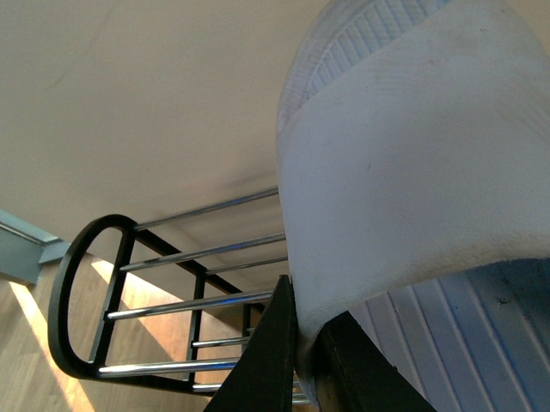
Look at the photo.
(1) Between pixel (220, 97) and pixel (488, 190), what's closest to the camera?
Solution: pixel (488, 190)
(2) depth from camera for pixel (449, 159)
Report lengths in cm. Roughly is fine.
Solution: 7
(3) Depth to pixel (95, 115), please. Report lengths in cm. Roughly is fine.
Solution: 34
